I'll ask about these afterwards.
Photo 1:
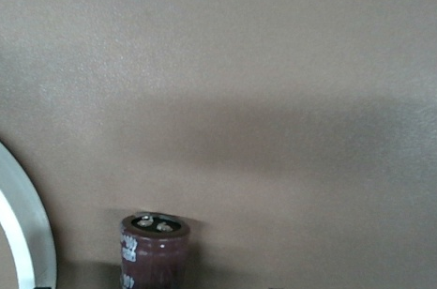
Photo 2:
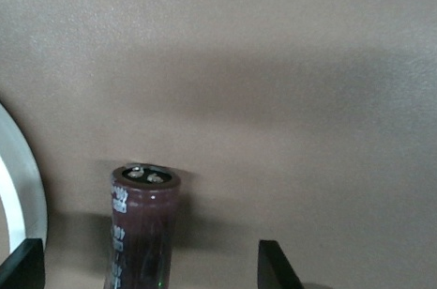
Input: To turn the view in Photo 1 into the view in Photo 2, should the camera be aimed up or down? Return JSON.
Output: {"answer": "down"}
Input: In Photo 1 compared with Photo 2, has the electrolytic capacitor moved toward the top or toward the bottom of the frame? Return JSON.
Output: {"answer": "toward the bottom"}
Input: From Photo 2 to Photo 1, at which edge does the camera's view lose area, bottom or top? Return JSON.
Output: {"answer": "bottom"}
